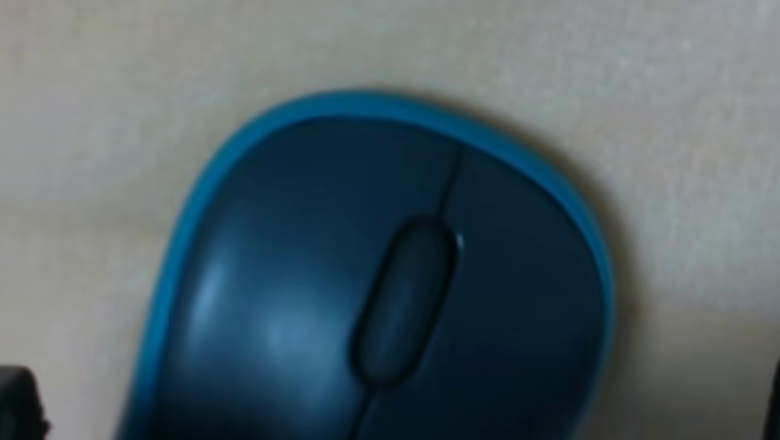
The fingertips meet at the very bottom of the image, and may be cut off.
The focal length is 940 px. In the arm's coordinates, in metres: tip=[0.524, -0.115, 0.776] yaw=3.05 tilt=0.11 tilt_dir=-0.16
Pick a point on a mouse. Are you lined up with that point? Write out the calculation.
Mouse: pixel (375, 349)
Spot straight below the gripper: (389, 427)
Gap right in the picture ≈ -0.002 m
Gap up in the picture ≈ 0.012 m
Picture right, in the arm's axes = (cos(yaw), sin(yaw)) = (cos(3.05), sin(3.05)) = (-0.996, 0.091)
Picture up, in the arm's axes = (-sin(yaw), cos(yaw)) = (-0.091, -0.996)
Move = gap right × picture right + gap up × picture up = -0.002 × (-0.996, 0.091) + 0.012 × (-0.091, -0.996) = (0.001, -0.012) m
Goal = tip + move = (0.524, -0.115) + (0.001, -0.012) = (0.525, -0.127) m
Length of the move = √(0.001² + (-0.012)²) = 0.012 m
Lined up (within 0.02 m)? 0.012 < 0.02, so yes
